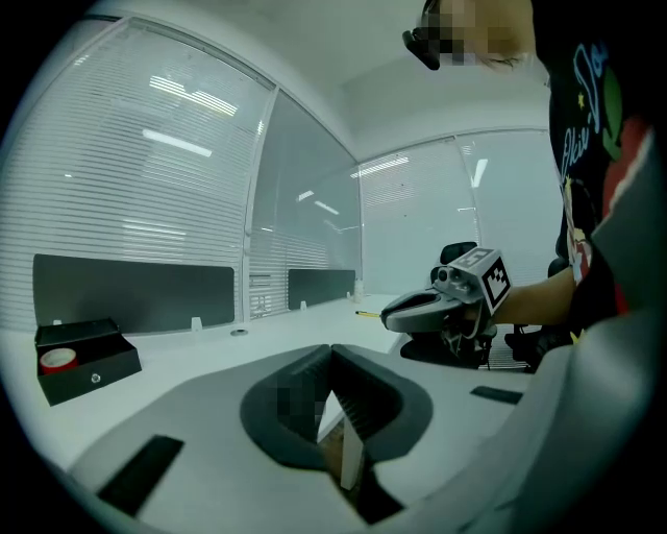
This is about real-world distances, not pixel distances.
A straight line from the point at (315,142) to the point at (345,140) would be 64 cm long.
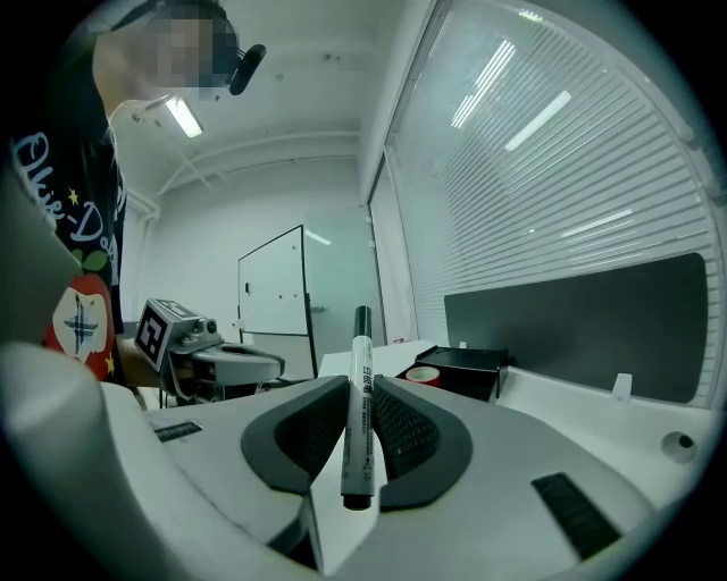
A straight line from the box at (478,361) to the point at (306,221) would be 228 cm long.
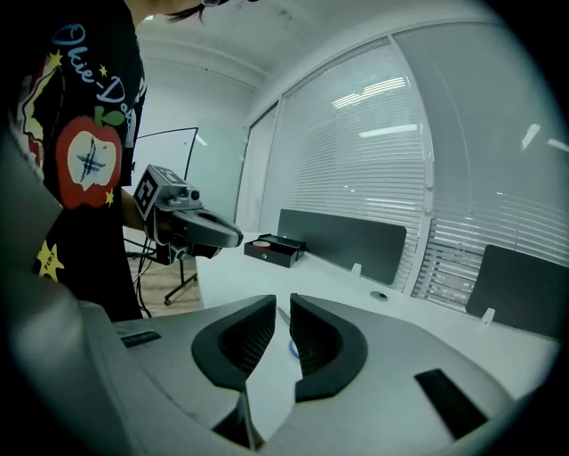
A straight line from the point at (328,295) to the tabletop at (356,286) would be 15 cm long.
